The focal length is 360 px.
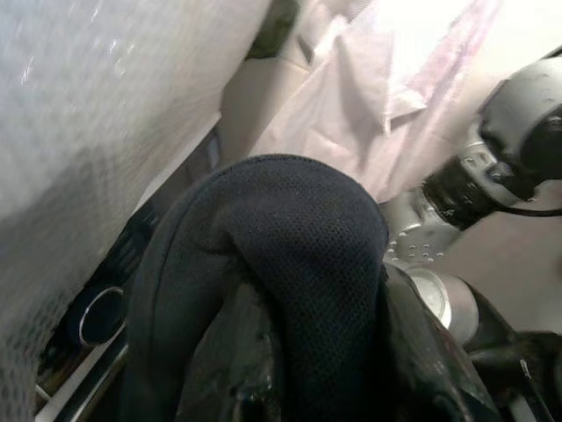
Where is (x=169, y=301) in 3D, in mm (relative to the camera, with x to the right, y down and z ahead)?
(-33, 26, 102)

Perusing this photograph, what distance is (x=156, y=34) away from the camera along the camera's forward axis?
16.6 centimetres

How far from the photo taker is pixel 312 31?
0.408 meters

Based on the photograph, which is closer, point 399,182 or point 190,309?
point 190,309

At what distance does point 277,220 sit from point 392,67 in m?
0.336

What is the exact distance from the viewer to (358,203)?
77 mm

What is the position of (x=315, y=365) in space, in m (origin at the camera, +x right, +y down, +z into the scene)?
(0.006, 0.028, 0.065)

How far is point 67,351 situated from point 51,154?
0.860ft

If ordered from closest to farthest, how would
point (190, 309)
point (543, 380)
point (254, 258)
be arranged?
point (254, 258)
point (190, 309)
point (543, 380)

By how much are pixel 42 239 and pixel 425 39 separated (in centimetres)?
35.4

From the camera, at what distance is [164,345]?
10.6 centimetres

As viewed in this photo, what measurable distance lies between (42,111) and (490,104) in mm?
262

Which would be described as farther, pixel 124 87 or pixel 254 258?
pixel 124 87

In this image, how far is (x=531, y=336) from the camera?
310mm

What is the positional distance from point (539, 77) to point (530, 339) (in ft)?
0.720

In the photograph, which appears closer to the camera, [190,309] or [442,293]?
[190,309]

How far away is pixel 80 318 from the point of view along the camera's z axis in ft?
1.039

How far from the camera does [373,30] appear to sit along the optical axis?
13.90 inches

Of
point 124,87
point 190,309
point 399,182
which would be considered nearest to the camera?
point 190,309

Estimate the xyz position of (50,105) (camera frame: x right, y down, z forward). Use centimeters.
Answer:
(-8.3, -3.8, 12.7)

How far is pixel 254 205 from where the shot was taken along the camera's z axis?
7.8 cm

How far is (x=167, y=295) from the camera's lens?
10.3 centimetres

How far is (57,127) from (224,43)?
0.536 feet
